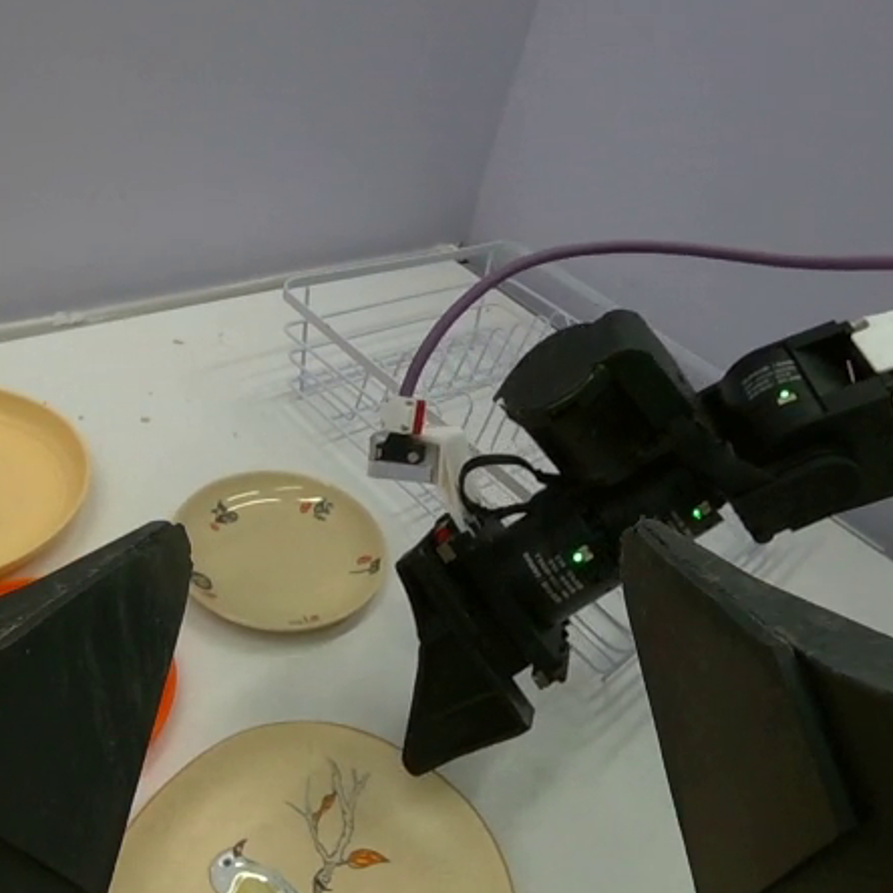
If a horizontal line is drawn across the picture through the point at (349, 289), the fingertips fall below it.
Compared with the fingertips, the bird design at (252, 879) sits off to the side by 3 in to the left.
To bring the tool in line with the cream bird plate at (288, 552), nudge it left.
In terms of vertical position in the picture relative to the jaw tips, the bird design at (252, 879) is further down.
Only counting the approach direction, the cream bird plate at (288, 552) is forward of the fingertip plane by 8 in.
